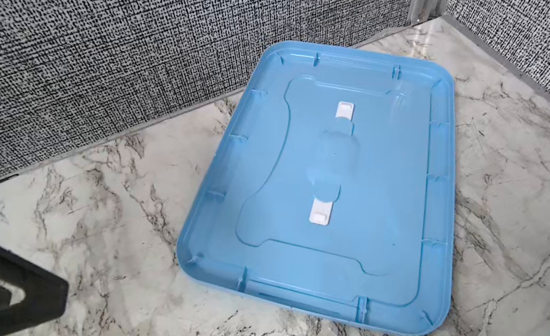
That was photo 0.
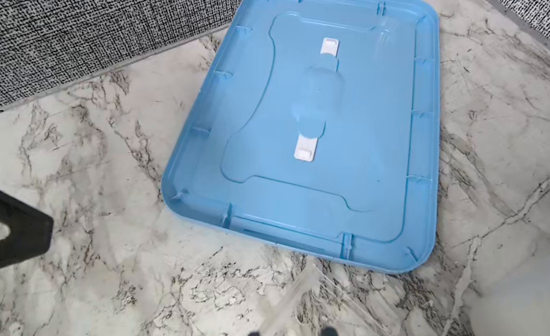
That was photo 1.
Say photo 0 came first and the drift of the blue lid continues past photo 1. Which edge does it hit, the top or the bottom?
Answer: the top
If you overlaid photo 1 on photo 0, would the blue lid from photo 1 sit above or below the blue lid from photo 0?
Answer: above
